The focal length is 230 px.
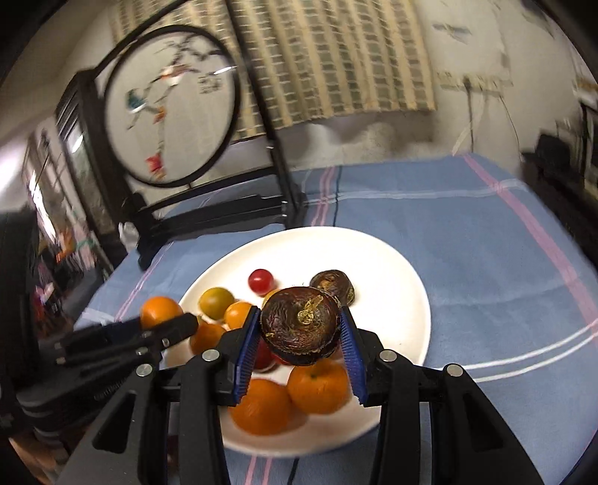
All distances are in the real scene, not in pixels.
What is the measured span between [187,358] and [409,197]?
39.3 centimetres

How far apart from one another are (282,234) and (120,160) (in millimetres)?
364

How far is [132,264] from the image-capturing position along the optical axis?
0.432 metres

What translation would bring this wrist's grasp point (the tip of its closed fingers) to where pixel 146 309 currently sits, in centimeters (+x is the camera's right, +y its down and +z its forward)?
(-11.8, 0.6, 1.4)

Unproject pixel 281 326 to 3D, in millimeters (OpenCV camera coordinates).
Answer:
(-9, 34, 102)

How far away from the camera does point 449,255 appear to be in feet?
0.767

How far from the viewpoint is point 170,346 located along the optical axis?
0.119 metres

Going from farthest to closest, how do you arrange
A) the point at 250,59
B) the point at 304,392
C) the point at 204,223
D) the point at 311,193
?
the point at 311,193, the point at 204,223, the point at 250,59, the point at 304,392

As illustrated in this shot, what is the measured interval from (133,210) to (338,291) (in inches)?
17.79

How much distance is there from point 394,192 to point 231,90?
0.316m

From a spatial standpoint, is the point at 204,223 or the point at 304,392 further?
the point at 204,223

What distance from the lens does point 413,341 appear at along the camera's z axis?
0.498 feet

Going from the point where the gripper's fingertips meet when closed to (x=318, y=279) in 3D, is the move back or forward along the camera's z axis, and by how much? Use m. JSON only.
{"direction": "forward", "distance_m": 0.091}

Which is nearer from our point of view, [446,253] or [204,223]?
[446,253]

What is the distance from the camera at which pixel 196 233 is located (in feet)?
1.467

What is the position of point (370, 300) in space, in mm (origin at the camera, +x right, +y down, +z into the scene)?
(68, 46, 214)

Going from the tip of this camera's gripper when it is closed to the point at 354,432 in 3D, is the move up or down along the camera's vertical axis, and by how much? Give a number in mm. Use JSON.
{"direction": "down", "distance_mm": 71}

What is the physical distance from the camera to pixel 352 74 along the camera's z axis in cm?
66.6

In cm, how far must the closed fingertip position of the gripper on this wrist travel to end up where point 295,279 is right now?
13.6

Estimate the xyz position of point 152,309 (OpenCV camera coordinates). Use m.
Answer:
(-0.109, 0.042, 0.141)

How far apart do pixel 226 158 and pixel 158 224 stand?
28.14 inches

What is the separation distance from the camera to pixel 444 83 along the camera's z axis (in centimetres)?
60.6

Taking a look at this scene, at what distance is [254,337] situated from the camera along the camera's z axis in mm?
96

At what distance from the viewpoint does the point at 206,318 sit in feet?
0.788

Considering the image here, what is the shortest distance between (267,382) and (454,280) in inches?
8.20

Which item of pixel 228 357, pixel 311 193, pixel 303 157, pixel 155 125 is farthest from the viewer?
pixel 303 157
